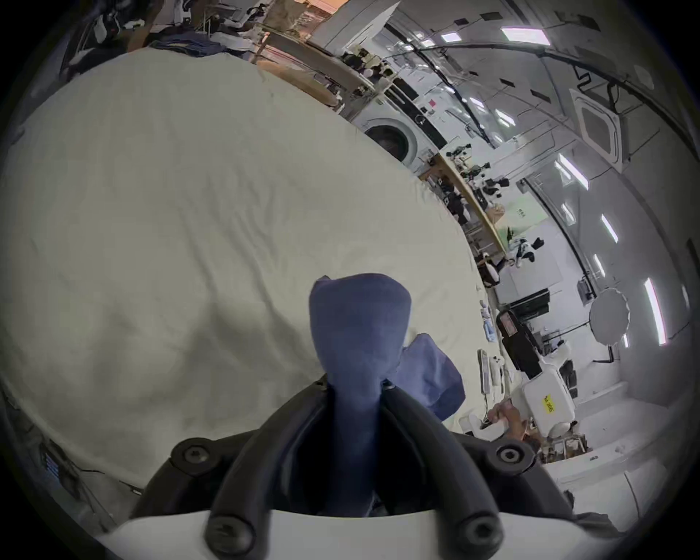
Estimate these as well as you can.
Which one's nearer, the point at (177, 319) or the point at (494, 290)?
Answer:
the point at (177, 319)
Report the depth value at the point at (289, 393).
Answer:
20.6 centimeters
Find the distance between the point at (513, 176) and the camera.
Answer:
470.6 centimeters
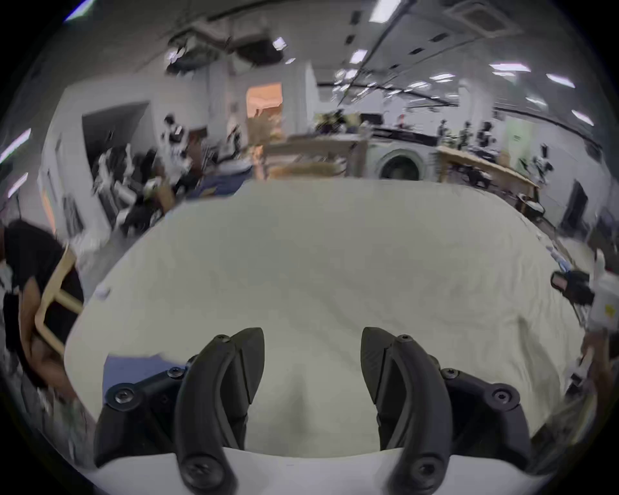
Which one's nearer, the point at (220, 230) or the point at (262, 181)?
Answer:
the point at (220, 230)
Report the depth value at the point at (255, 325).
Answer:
27.5 centimeters
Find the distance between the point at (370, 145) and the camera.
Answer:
114.9 centimeters
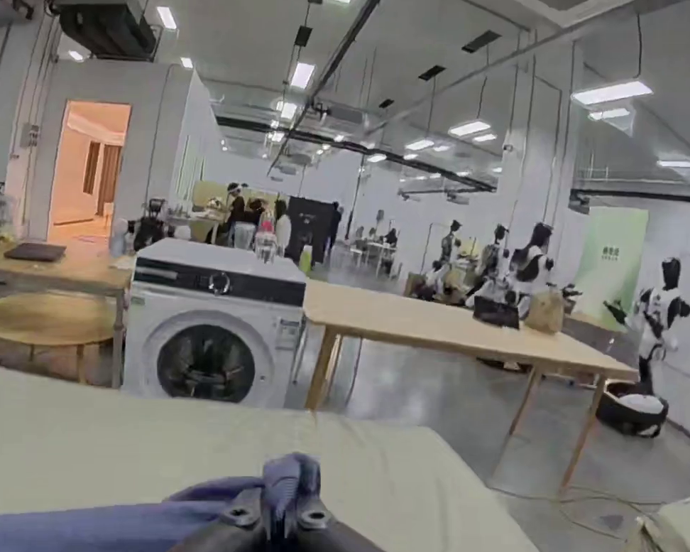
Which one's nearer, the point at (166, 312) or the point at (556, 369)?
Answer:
the point at (166, 312)
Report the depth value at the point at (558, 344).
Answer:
191.9 centimeters
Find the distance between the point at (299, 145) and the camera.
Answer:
797.7 centimeters
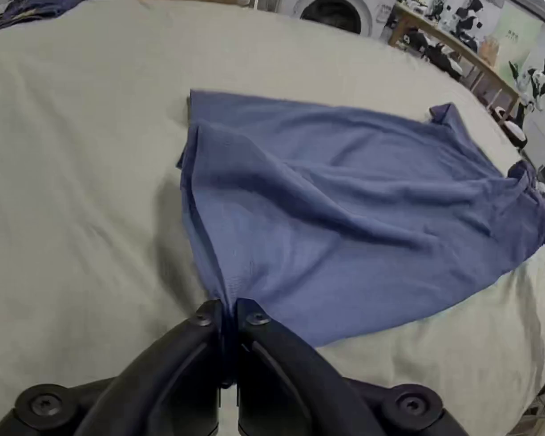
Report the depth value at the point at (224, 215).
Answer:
17.4 centimeters
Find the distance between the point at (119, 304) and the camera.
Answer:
15.6 centimeters
